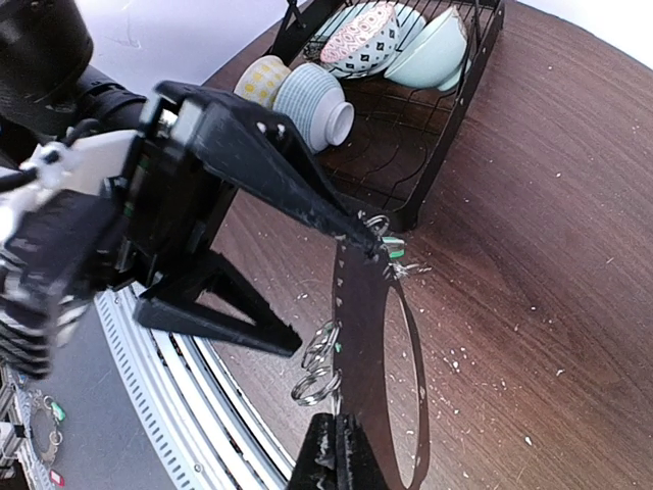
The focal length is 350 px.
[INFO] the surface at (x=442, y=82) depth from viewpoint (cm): 34.2
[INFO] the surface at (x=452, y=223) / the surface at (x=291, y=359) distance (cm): 21.7
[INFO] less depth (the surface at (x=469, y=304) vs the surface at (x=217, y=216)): surface at (x=217, y=216)
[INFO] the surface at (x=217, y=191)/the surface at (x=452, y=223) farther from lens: surface at (x=452, y=223)
